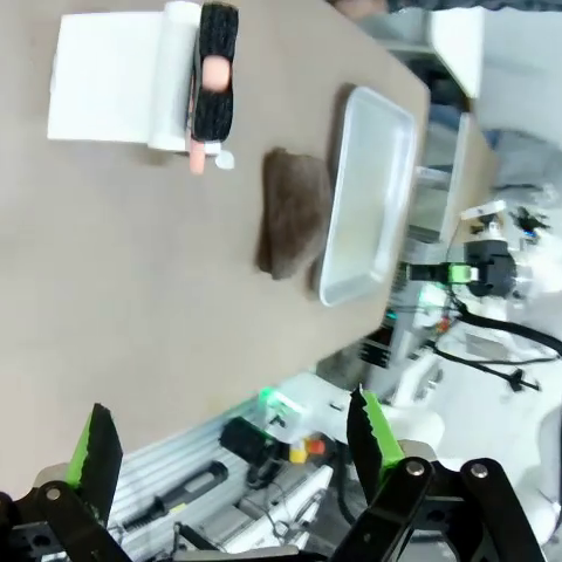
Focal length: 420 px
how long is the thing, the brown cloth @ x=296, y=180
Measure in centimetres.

15.6 centimeters

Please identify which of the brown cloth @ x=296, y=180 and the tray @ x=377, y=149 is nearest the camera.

the brown cloth

